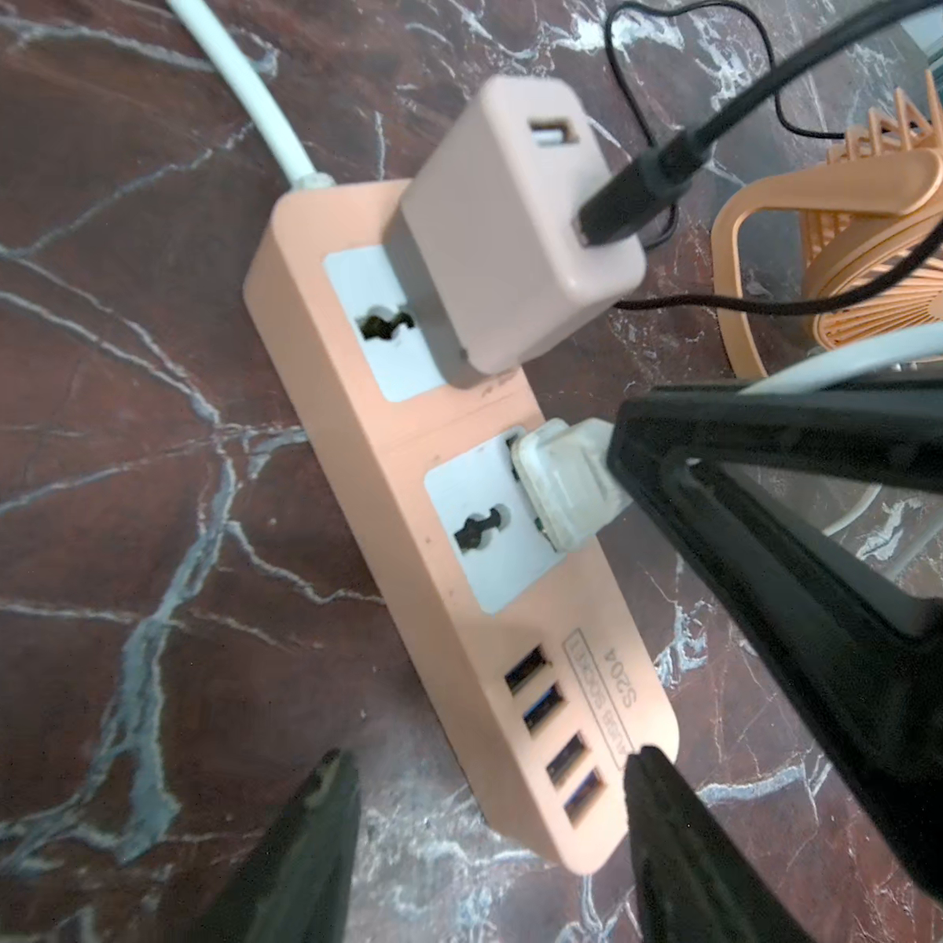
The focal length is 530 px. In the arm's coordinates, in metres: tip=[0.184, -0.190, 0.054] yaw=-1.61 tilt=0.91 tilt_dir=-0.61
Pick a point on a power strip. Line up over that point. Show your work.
Power strip: pixel (515, 623)
Going straight down, the gripper lands at: (384, 727)
Error right in the picture ~ 0.018 m
Error up in the picture ~ 0.023 m
Picture right, in the arm's axes = (cos(yaw), sin(yaw)) = (cos(-1.61), sin(-1.61)) = (-0.039, -0.999)
Picture up, in the arm's axes = (-sin(yaw), cos(yaw)) = (0.999, -0.039)
Move = error right * picture right + error up * picture up = 0.018 * (-0.039, -0.999) + 0.023 * (0.999, -0.039) = (0.022, -0.019) m
Target = tip + move = (0.184, -0.190) + (0.022, -0.019) = (0.206, -0.209) m
Length of the move = sqrt(0.022**2 + (-0.019)**2) = 0.029 m
Already lined up (within 0.02 m)? 0.029 >= 0.02, so no
